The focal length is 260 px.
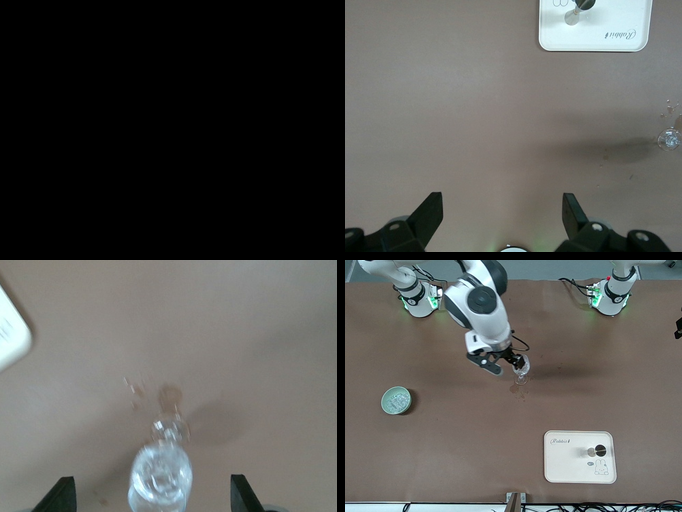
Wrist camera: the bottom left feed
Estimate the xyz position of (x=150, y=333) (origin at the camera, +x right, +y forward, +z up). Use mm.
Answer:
(-30, 442, 88)

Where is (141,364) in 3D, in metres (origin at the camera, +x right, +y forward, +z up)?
(-0.046, 0.455, 0.038)

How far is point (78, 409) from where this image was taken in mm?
484

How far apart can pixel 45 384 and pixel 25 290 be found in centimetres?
16.3

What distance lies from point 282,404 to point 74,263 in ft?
1.382

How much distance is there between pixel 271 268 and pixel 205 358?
0.565 feet

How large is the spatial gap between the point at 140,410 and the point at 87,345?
5.72 inches

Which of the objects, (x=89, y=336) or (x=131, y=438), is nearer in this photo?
(x=89, y=336)

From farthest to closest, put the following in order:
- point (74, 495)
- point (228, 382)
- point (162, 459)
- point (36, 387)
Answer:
point (36, 387) → point (228, 382) → point (162, 459) → point (74, 495)

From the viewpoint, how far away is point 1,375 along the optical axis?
0.484 meters

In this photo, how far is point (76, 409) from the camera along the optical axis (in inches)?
19.06

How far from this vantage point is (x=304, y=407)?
444mm

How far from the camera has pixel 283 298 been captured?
41.0 centimetres

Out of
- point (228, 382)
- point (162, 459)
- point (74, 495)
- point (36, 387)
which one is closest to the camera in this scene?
point (74, 495)

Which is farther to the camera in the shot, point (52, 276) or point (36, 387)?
point (36, 387)

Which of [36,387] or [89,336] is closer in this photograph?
[89,336]

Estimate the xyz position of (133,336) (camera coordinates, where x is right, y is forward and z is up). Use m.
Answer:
(-0.059, 0.446, 0.084)

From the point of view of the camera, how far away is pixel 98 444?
49.5cm

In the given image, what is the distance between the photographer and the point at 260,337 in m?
0.427

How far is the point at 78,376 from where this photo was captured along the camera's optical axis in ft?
1.543

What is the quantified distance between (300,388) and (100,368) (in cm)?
34.3

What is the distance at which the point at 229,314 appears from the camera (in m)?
0.423

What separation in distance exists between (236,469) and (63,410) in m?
0.336
